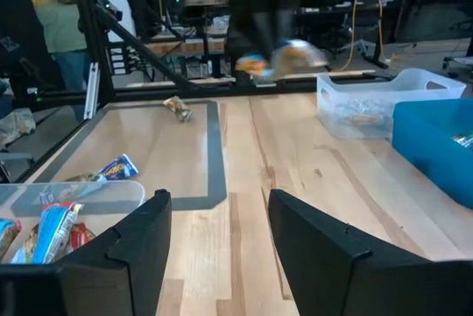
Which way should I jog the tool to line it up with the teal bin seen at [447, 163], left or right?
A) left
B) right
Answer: B
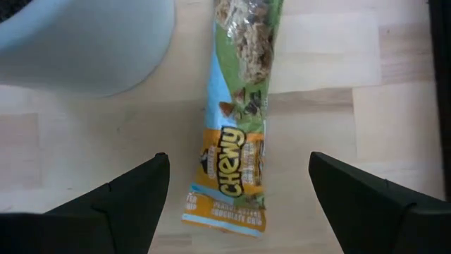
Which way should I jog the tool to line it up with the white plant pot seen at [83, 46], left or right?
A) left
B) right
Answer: A
